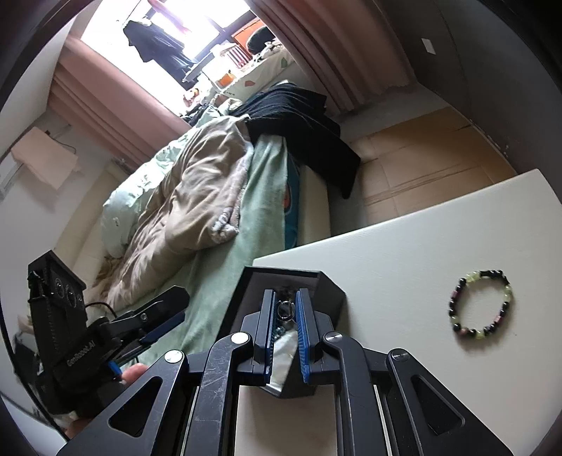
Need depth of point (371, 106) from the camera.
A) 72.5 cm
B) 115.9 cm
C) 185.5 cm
B
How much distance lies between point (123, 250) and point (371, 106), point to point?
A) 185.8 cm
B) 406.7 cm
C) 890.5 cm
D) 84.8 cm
A
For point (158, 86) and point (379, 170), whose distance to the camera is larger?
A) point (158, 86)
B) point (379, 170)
A
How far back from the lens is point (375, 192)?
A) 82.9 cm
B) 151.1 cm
A
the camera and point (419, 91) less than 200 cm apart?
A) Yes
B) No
A
